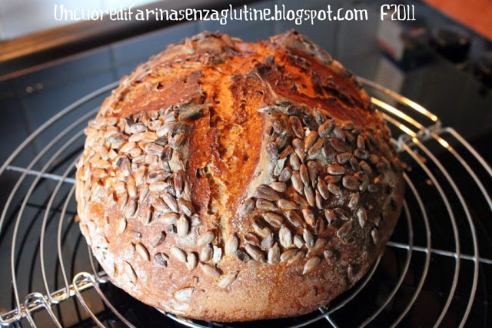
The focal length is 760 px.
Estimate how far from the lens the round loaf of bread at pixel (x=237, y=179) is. Estimated at 44.9 centimetres.
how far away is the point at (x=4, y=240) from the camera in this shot Depth: 53.5 centimetres.
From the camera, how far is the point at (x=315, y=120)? I'd say 46.2 centimetres.
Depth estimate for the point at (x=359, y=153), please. 46.8 centimetres, roughly.
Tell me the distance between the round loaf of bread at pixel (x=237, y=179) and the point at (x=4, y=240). Roughly 19.1 centimetres in a straight line.
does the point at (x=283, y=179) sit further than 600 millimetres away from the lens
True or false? false
